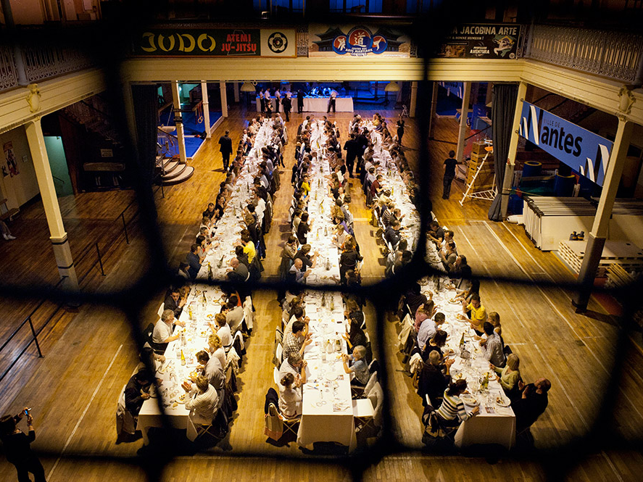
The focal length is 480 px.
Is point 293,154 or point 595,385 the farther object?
point 293,154

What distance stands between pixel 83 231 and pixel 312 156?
5.27 meters

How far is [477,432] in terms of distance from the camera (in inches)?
192

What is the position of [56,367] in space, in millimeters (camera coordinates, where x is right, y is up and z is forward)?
(-3497, -1663, 6212)

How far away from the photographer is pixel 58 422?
5386 mm

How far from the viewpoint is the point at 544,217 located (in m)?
9.25

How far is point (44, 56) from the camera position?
666cm

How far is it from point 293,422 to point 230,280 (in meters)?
2.25

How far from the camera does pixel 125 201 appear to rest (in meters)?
11.5

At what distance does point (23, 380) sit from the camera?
236 inches

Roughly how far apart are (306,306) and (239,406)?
4.86ft

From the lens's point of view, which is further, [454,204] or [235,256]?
[454,204]

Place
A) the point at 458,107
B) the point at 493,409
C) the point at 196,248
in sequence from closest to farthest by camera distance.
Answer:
1. the point at 493,409
2. the point at 196,248
3. the point at 458,107

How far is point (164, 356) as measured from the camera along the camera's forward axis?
5.28 metres

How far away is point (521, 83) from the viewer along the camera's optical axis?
9.56 metres

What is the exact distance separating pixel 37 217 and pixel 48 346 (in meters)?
5.04

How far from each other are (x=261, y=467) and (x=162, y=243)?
5.53m

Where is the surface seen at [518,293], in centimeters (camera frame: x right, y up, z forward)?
(322, -87, 792)

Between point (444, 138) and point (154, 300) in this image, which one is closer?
point (154, 300)

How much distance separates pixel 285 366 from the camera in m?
5.19

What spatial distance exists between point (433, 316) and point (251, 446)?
255cm

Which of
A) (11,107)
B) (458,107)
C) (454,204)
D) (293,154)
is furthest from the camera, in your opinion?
(458,107)

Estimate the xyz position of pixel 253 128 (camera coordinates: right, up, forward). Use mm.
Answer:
(-1951, 3210, 13630)
